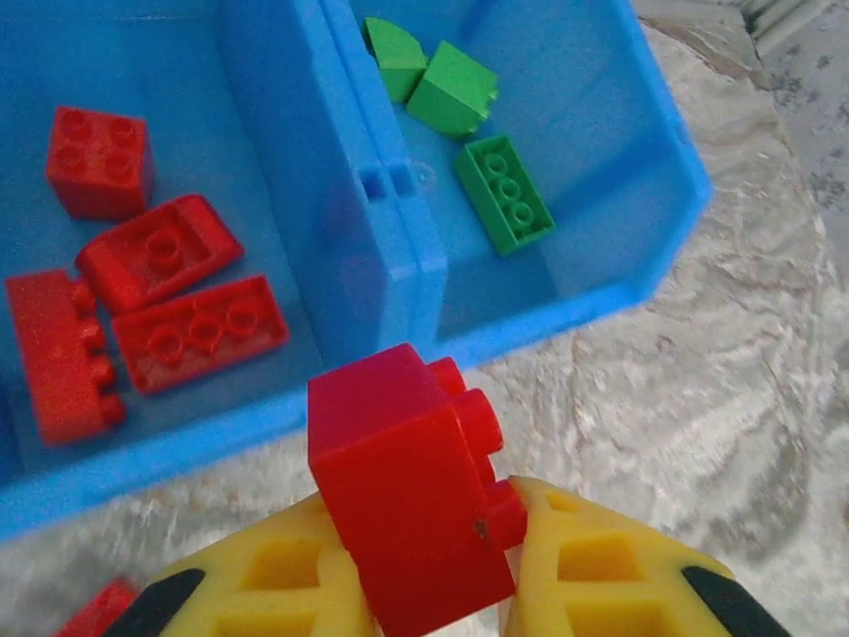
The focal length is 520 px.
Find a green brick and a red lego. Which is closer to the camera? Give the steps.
Green brick: pixel (506, 198), depth ≈ 29.6 cm
Red lego: pixel (142, 262), depth ≈ 22.0 cm
Comparison: 22.0 < 29.6
Answer: red lego
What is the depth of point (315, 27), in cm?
17.4
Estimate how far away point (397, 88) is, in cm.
29.4
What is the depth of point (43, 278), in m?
0.194
